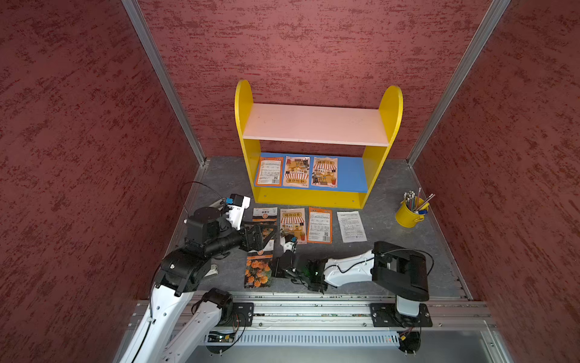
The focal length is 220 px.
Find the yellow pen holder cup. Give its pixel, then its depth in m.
(408, 219), 0.911 m
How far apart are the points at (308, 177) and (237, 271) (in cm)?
47.7
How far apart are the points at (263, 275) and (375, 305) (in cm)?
41.4
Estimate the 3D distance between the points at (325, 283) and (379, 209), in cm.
54.2
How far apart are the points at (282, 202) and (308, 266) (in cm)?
42.5
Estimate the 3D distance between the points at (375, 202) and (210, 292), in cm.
79.0
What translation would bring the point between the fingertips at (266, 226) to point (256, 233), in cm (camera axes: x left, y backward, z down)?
1.5, 8.2, -0.1
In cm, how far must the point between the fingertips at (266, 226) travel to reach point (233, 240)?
12.6
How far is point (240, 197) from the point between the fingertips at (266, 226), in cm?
13.1
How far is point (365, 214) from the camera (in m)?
1.017
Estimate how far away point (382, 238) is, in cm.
94.2
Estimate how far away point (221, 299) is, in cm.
66.0
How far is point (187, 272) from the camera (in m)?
0.435
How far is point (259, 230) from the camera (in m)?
0.552
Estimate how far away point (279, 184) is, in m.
0.939
